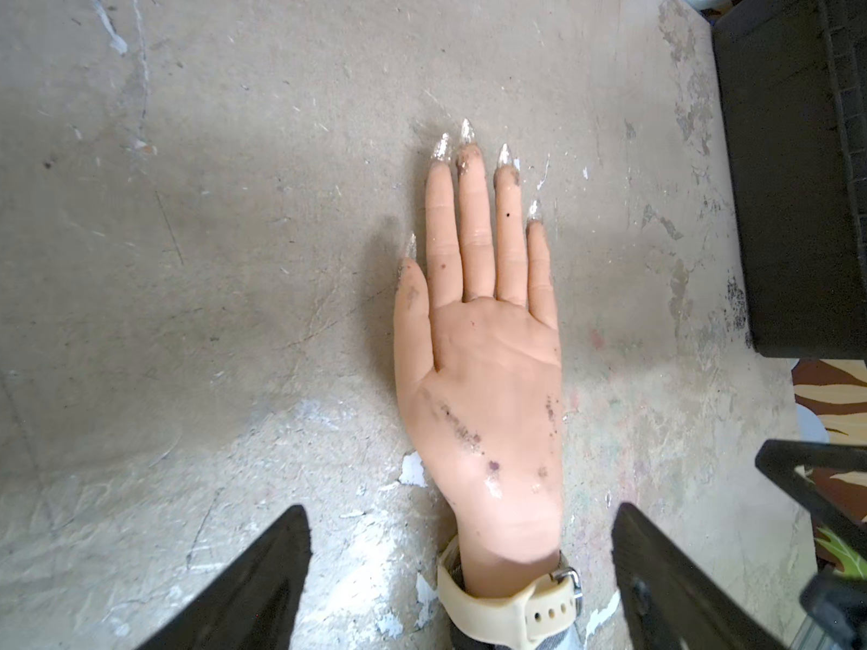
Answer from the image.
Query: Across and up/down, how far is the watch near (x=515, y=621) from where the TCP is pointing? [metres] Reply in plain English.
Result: 0.020 meters to the right and 0.078 meters down to line up with the watch near (x=515, y=621).
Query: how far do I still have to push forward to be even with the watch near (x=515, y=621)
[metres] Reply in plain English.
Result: Roughly 0.016 meters ahead of the tips.
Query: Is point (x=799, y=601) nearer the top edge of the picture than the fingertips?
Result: No.
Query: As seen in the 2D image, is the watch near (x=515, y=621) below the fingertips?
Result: Yes.
